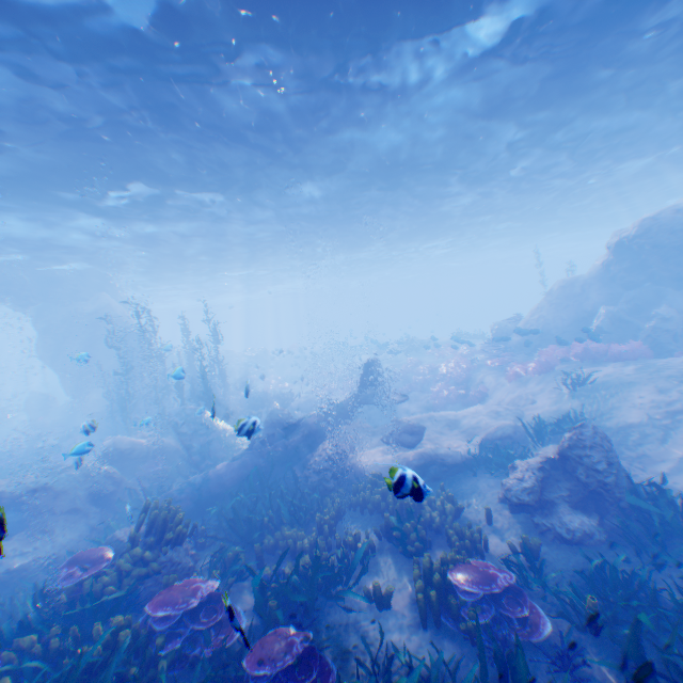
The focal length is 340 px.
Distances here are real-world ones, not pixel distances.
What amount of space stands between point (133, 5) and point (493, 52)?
9.40 m

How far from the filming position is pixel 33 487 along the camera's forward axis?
11211 mm

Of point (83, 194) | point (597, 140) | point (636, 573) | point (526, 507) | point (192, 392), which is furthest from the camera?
point (192, 392)

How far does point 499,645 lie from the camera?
5.52m

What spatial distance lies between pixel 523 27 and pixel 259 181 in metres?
11.4

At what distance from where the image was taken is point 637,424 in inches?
421

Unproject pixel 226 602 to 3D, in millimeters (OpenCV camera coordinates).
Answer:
(-926, 2107, 2758)

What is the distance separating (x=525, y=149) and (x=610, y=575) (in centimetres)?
1810

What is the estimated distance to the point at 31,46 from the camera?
776cm

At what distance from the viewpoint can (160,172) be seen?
14125mm

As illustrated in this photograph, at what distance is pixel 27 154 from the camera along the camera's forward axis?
11.7 meters

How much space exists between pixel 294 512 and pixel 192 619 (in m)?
4.37

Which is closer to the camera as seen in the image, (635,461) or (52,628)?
(52,628)

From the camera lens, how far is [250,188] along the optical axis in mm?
16891

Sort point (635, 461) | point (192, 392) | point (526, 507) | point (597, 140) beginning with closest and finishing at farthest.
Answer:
point (526, 507) → point (635, 461) → point (597, 140) → point (192, 392)

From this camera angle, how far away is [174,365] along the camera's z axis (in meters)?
23.4

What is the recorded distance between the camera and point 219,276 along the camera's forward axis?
39.4 meters

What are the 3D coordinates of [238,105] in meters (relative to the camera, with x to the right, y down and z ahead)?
(-3.23, -7.42, 10.72)

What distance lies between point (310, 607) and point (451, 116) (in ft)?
52.5

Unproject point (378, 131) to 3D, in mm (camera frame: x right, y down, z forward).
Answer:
(1447, -8242, 13422)

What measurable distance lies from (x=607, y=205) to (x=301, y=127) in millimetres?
32724

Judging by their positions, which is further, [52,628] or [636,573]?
[636,573]
